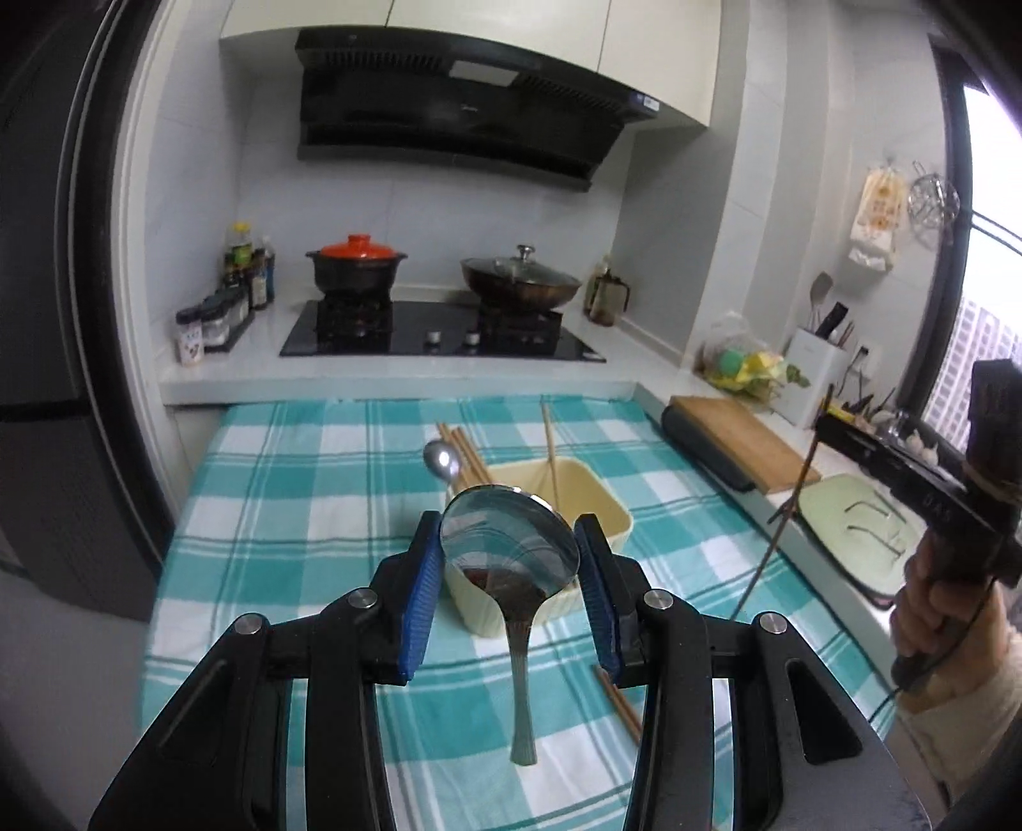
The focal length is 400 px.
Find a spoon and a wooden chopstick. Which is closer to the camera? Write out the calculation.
Spoon: pixel (441, 457), depth ≈ 36.5 cm
Wooden chopstick: pixel (623, 705), depth ≈ 29.7 cm
Depths: 29.7 < 36.5
Closer to the camera: wooden chopstick
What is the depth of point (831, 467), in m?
0.685
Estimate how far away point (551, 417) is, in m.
0.763
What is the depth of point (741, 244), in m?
0.860
